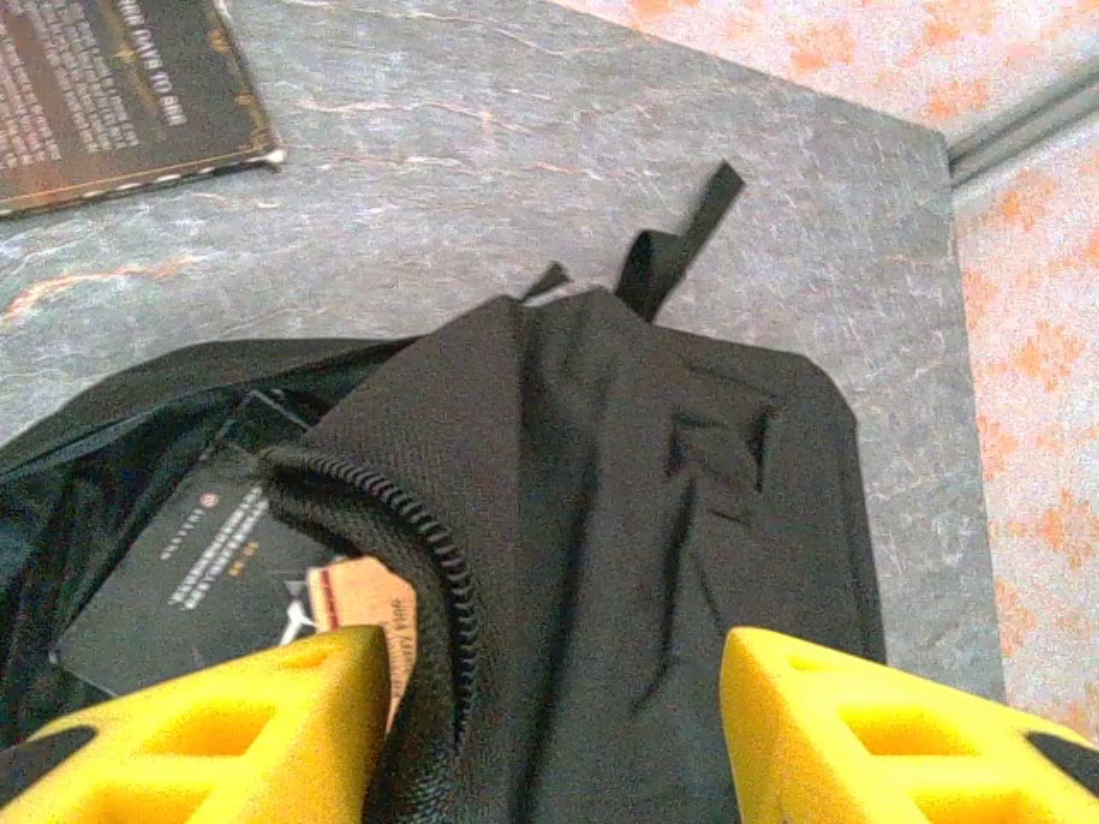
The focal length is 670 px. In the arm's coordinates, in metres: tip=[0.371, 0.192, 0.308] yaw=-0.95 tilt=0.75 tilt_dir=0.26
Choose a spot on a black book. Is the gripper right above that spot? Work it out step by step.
Black book: pixel (181, 575)
Where the gripper would land: (403, 596)
Offset right in the image ~ -0.096 m
Offset up in the image ~ 0.008 m
Image right, in the arm's axes = (cos(yaw), sin(yaw)) = (cos(-0.95), sin(-0.95)) = (0.582, -0.813)
Image up, in the arm's axes = (-sin(yaw), cos(yaw)) = (0.813, 0.582)
Move = offset right * image right + offset up * image up = -0.096 * (0.582, -0.813) + 0.008 * (0.813, 0.582) = (-0.049, 0.083) m
Target = tip + move = (0.371, 0.192) + (-0.049, 0.083) = (0.322, 0.275) m
Distance to move = sqrt((-0.049)**2 + 0.083**2) = 0.096 m
Lined up (within 0.02 m)? 0.096 >= 0.02, so no
